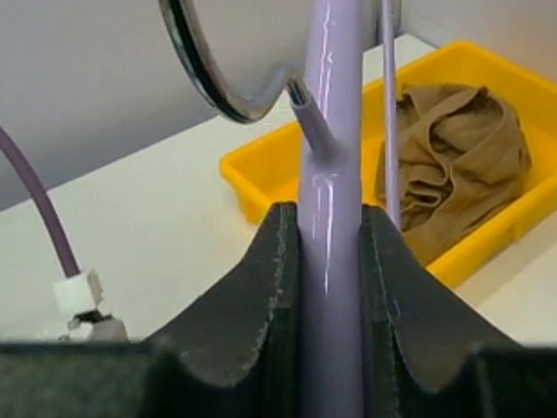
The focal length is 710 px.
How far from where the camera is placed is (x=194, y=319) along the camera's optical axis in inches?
3.54

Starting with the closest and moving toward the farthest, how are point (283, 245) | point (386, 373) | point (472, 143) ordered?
point (386, 373), point (283, 245), point (472, 143)

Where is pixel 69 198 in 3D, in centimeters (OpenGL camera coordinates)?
(-22.0, 1.3, -77.2)

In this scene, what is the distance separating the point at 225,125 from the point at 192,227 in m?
0.173

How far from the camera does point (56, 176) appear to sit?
2.730 ft

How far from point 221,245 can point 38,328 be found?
0.177 meters

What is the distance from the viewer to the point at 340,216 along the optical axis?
0.415 ft

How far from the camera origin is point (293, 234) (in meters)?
0.125

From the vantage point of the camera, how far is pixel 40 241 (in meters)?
0.727

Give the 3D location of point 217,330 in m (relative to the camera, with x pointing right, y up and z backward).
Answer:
(-0.007, -0.014, -0.085)

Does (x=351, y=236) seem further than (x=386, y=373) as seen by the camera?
Yes

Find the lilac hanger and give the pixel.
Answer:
[333, 35]

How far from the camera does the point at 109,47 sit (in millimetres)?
777

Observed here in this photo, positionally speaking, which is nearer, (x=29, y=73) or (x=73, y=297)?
(x=73, y=297)

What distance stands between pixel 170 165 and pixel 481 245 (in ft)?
1.184

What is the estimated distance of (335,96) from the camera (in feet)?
0.454

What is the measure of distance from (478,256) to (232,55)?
41.4 centimetres

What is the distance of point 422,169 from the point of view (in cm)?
70.1
